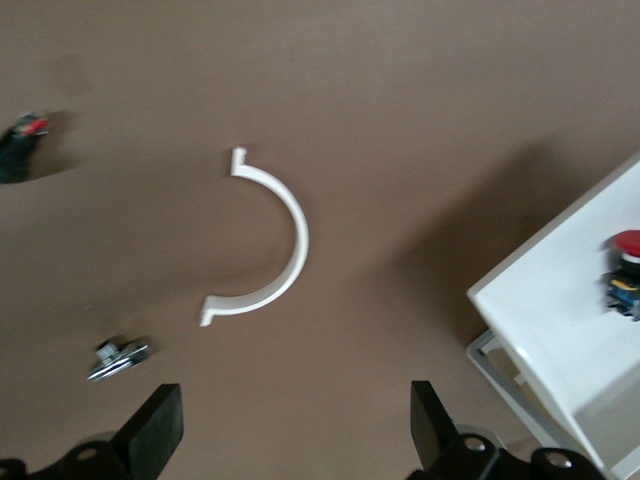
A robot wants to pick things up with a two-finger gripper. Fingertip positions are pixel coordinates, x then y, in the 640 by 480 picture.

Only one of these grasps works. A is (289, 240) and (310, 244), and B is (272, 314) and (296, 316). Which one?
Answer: A

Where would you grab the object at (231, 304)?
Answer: [[284, 249], [311, 254]]

